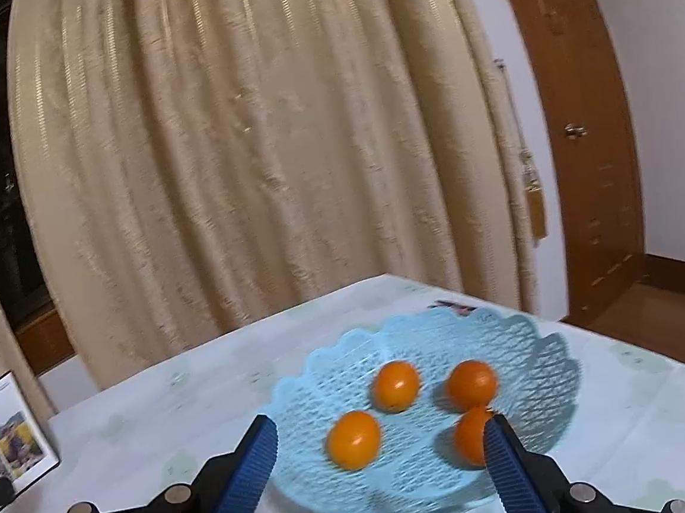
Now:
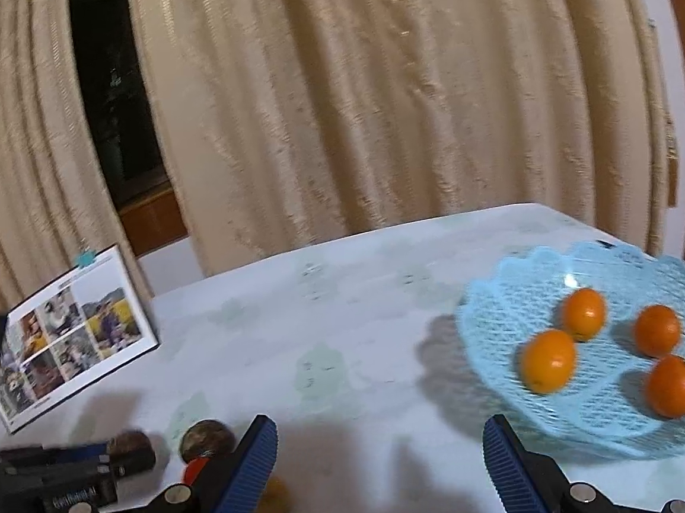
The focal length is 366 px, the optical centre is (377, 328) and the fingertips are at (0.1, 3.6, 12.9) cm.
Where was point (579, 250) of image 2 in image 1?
[391, 325]
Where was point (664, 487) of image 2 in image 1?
out of view
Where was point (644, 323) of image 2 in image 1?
[453, 382]
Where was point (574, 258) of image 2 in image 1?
[386, 333]
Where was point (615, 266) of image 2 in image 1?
[429, 330]
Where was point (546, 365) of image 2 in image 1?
[347, 445]
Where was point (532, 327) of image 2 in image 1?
[348, 408]
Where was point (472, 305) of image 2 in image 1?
[278, 402]
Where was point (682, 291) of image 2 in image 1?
[499, 338]
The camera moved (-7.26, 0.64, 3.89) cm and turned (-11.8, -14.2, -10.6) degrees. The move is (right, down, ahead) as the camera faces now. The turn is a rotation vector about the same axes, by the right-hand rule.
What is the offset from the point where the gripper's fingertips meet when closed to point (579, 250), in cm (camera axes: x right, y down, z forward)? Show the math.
Same point in image 1: (391, 325)
Lens distortion: too large to triangulate
Depth ≈ 26.9 cm
Right of the camera ≈ 17.0 cm
Down from the camera ≈ -6.6 cm
From the fingertips = (right, down, depth) - fingertips = (17.0, -6.6, 26.9) - (0.1, 3.6, 12.9) = (16.9, -10.2, 14.0) cm
Is that point where the fingertips would close? no
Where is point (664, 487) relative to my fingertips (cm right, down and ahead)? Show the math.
Same point in image 1: out of view, so can't triangulate
Depth ≈ 13.7 cm
Right of the camera ≈ 15.5 cm
Down from the camera ≈ 8.6 cm
From the fingertips = (right, down, depth) - fingertips = (15.5, 8.6, 13.7) - (0.1, 3.6, 12.9) = (15.4, 5.0, 0.8) cm
Is that point where the fingertips would close? no
